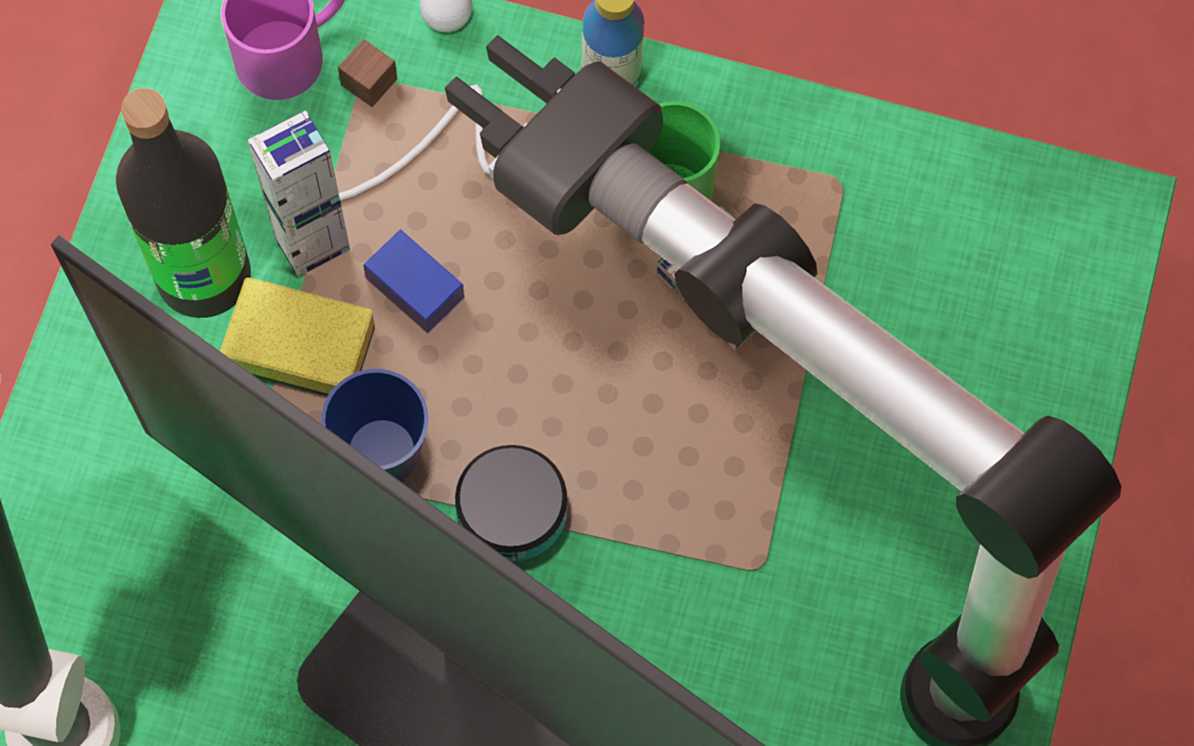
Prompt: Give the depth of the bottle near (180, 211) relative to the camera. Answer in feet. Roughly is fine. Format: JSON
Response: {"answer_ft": 6}

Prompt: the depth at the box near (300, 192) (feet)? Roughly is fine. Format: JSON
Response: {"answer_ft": 6}

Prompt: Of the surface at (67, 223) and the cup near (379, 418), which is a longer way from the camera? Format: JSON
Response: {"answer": "surface at (67, 223)"}

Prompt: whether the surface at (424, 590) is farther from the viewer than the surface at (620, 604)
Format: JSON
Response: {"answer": false}

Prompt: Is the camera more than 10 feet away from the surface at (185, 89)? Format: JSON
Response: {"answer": false}

